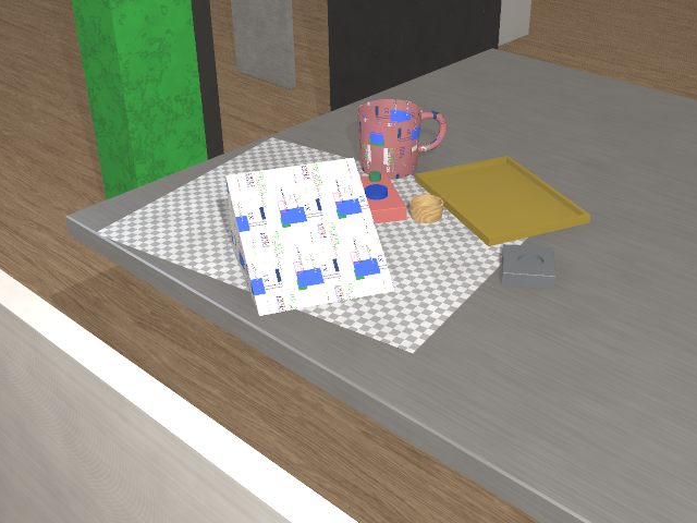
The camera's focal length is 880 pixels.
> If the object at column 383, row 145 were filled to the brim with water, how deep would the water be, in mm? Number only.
76
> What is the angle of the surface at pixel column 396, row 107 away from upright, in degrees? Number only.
3
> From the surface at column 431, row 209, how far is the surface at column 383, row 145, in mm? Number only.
133
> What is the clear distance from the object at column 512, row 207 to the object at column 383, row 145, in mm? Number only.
17
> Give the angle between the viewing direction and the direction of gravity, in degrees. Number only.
59
